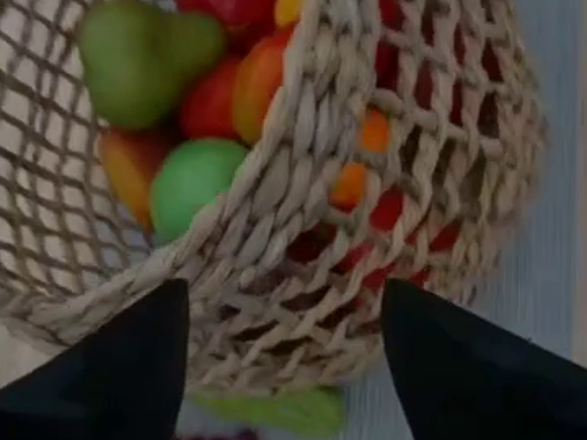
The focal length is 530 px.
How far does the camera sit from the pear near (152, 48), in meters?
Estimated at 0.306 m.
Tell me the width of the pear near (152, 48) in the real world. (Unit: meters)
0.071 m
